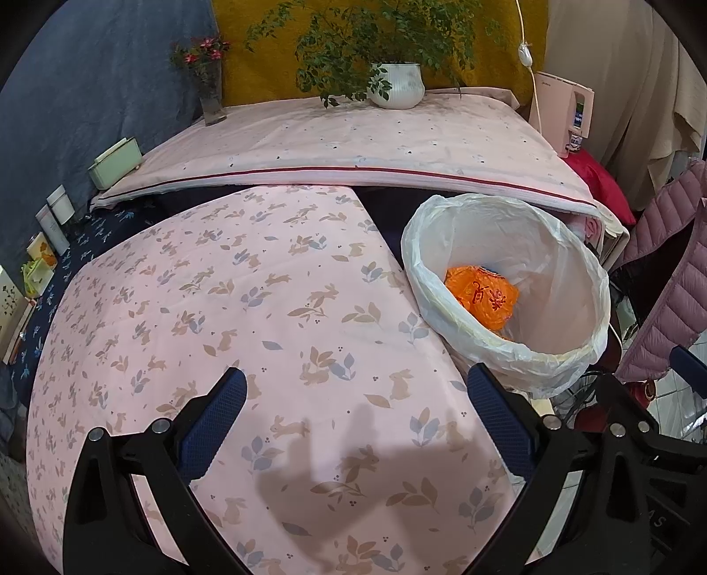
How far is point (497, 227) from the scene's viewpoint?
0.347m

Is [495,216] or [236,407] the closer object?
[236,407]

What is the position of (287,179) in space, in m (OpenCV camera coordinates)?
(-0.111, -0.178, 0.418)

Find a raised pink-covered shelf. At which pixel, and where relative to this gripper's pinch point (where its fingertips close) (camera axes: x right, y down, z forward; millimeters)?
(354, 142), offset (0, -296, 312)

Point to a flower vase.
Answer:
(211, 102)

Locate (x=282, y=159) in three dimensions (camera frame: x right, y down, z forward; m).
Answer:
(-0.121, -0.215, 0.411)

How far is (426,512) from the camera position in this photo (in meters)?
0.130

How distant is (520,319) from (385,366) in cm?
30.3

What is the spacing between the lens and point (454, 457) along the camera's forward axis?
0.504ft

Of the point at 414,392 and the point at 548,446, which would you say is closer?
the point at 548,446

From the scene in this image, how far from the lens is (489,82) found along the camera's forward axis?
646 mm

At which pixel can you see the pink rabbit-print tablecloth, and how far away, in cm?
(212,310), 26.3 cm

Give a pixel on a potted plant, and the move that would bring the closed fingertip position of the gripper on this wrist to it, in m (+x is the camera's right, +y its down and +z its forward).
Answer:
(396, 84), offset (0.109, -0.561, 0.429)

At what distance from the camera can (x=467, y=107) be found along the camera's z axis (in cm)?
64.3

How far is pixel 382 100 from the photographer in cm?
60.6

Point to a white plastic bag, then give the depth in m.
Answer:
(570, 270), 0.279 m

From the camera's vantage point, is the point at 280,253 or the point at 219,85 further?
the point at 219,85

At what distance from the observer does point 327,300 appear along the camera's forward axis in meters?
0.258

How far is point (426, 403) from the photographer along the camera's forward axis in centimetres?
18.3

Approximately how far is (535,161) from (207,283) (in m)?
0.575

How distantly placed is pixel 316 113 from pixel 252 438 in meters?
0.765

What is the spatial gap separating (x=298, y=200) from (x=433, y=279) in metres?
0.252
